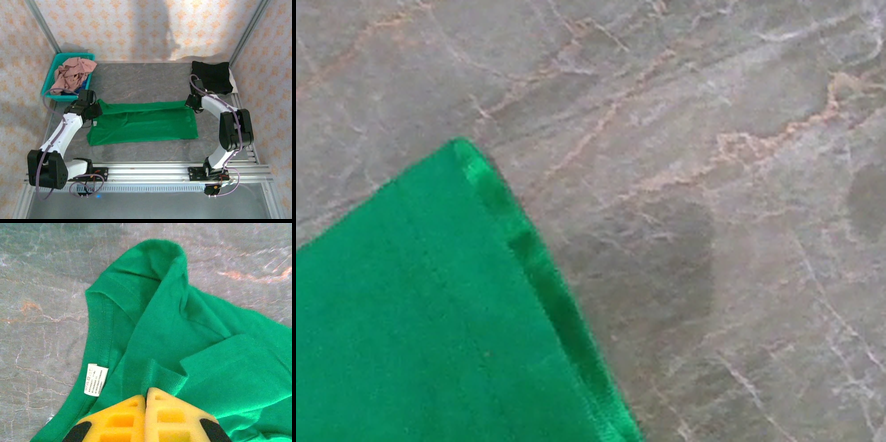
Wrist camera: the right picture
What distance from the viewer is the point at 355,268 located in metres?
0.134

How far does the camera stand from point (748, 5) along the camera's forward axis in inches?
5.37

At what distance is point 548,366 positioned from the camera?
12.6 cm

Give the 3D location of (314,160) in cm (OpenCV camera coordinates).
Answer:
(-5.6, -1.2, 14.0)

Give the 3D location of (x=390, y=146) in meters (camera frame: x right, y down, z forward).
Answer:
(-0.040, -0.015, 0.139)

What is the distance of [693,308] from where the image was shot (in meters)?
0.134

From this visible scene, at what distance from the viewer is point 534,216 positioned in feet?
0.448

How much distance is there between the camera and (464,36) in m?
0.140

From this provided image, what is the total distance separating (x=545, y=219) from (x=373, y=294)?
3.7cm

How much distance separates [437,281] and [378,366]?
21mm

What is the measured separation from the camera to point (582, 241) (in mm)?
136

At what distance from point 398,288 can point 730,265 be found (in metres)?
0.064

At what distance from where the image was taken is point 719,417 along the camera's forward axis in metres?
0.132

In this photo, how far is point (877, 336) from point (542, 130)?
75mm

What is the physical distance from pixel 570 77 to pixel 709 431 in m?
0.074

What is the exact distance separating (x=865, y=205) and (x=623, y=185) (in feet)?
0.149

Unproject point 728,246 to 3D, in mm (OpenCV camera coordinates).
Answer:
(26, 5, 134)

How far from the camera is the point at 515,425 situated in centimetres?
12.6
